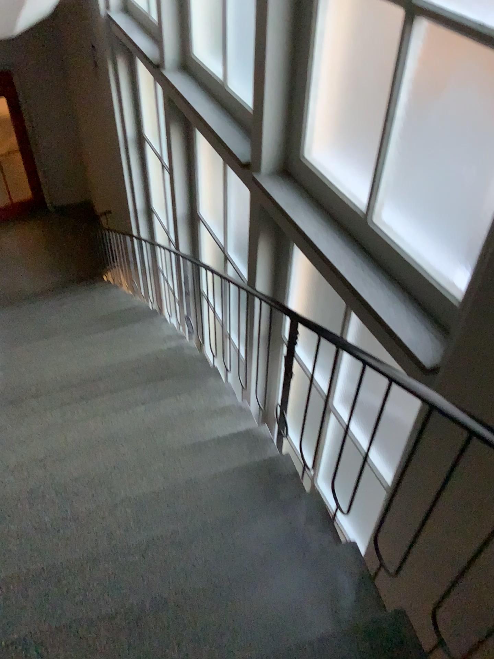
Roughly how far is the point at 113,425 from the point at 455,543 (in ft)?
7.03

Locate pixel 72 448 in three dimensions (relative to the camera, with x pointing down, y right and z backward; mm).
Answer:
(733, -1018, -3191)

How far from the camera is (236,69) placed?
11.7 feet

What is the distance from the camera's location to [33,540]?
7.60 feet

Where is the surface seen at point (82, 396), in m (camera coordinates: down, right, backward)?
(0.54, -1.19, -3.96)

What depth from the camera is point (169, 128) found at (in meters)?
4.44

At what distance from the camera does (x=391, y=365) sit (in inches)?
86.3

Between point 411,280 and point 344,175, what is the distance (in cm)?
65

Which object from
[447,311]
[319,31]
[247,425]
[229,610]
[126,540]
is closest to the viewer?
[229,610]

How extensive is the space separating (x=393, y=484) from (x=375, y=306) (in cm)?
72

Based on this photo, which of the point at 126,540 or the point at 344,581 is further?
the point at 126,540

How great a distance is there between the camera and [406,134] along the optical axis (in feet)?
6.77

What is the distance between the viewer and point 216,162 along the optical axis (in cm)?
464

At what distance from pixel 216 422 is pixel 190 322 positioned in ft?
5.48

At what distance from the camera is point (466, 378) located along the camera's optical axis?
5.83 feet

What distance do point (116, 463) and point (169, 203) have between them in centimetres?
264

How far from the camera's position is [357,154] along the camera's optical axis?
2377 mm

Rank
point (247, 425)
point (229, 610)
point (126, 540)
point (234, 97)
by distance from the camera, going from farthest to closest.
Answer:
point (234, 97) > point (247, 425) > point (126, 540) > point (229, 610)

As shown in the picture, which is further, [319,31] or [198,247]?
[198,247]

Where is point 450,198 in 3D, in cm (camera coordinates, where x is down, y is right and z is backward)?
(-43, 71, -189)

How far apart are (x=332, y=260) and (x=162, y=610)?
155cm

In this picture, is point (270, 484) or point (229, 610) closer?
point (229, 610)

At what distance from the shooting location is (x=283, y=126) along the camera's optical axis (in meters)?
2.77
